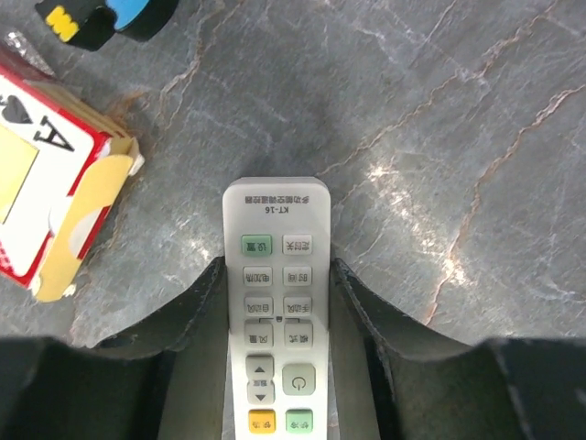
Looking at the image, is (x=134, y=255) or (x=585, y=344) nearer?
(x=585, y=344)

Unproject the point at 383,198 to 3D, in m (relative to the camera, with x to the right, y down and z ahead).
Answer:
(0.033, -0.008, 0.146)

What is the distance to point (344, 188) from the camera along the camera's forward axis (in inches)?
5.76

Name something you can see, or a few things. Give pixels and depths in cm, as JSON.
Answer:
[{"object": "white remote control", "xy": [277, 266], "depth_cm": 13.1}]

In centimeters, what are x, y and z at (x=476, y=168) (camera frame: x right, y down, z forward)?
(6.5, -1.8, 14.2)

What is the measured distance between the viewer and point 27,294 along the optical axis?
164 millimetres

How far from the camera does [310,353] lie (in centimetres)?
13.8

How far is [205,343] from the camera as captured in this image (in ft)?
0.28

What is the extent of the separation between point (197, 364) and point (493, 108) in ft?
0.41

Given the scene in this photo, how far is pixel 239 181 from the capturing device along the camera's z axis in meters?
0.13

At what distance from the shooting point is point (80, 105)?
0.13 metres

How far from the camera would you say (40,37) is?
13.8cm

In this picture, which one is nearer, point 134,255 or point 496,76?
point 496,76

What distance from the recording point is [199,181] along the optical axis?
14.8 cm

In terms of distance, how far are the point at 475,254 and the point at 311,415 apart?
0.09m

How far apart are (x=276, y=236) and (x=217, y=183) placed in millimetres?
35
